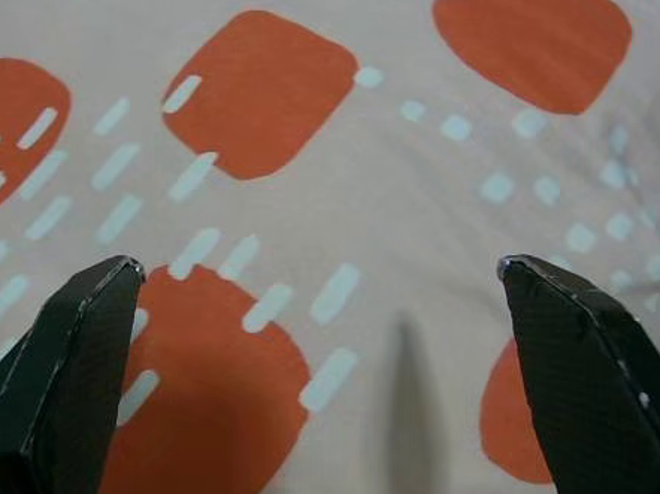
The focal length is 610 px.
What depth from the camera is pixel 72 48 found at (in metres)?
0.196

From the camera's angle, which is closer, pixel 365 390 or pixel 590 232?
pixel 365 390

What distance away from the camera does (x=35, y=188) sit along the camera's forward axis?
0.180m

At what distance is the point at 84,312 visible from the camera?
0.082 metres

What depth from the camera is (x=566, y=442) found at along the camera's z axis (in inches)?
3.52

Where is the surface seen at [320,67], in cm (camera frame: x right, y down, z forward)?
(-0.3, -5.4, 18.1)

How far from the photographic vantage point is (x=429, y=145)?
175 millimetres

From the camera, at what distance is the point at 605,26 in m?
0.193

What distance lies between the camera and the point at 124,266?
0.104m

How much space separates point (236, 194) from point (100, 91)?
0.202 ft

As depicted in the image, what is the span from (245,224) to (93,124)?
6.3 centimetres

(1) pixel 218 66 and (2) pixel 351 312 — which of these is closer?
(2) pixel 351 312

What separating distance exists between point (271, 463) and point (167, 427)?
0.028m

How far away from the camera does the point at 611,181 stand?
0.186 meters

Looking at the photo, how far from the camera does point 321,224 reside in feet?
0.547

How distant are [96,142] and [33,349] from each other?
0.121 m

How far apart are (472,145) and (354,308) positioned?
5.9 cm

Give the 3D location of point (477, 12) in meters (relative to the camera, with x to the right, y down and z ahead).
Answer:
(0.046, -0.073, 0.188)

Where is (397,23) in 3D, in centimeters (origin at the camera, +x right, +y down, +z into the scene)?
(2.1, -6.9, 18.6)

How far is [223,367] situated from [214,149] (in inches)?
2.46

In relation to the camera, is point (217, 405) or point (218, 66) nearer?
point (217, 405)
